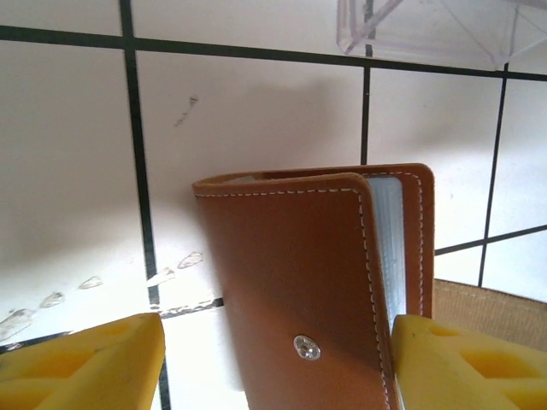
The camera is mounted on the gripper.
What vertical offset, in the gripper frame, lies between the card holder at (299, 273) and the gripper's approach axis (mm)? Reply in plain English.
That's 13 millimetres up, gripper frame.
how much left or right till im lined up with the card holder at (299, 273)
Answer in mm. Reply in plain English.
Should be 6 millimetres right.
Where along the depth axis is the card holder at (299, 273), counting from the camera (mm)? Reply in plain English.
About 96 millimetres.
